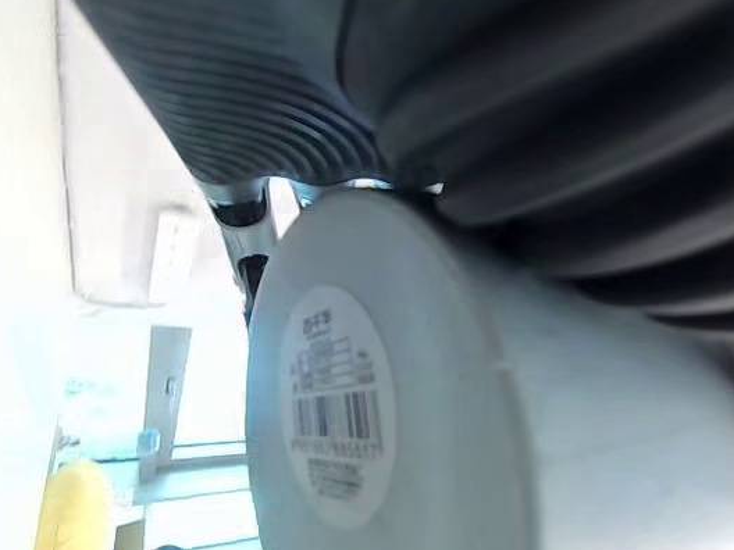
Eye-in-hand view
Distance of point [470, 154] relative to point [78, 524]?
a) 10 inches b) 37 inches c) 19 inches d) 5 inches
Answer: b
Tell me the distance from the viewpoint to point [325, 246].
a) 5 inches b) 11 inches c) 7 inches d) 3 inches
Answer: d
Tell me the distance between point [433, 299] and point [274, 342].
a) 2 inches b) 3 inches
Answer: a
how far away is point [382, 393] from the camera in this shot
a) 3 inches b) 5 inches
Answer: a
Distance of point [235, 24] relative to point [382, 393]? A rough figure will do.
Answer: 2 inches
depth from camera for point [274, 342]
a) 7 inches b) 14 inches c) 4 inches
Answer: c
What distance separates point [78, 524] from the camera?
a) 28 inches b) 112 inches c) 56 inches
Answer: a
